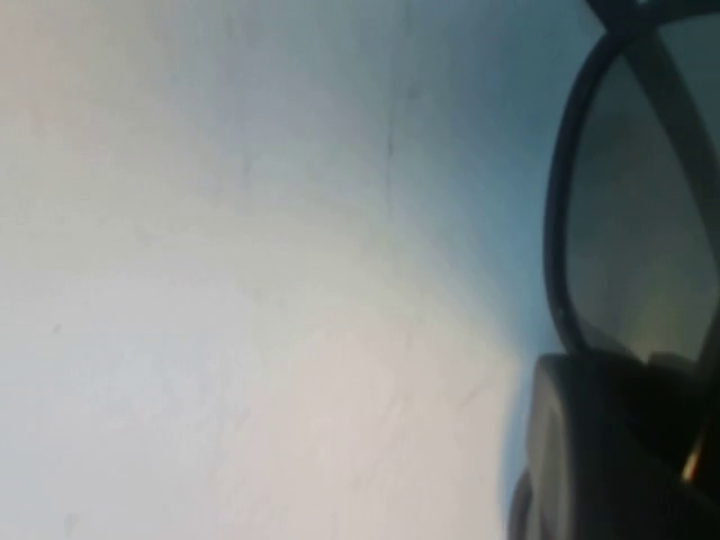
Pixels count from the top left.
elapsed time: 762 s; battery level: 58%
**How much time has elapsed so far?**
The elapsed time is 762 s.

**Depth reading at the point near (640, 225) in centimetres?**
12.6

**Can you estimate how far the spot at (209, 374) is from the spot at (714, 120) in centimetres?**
10.4

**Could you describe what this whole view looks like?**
Most of the view is a pale, scuffed surface with a bluish shadow towards the upper right. Along the right side there are blurry dark parts, including a thin curved black cable or loop and a bulky dark piece at the bottom.

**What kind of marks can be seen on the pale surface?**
Faint dark streaks and scuffs

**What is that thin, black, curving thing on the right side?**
A black cable-like loop

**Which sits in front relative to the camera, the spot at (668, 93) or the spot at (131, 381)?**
spot at (668, 93)

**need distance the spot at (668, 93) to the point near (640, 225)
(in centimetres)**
2.3

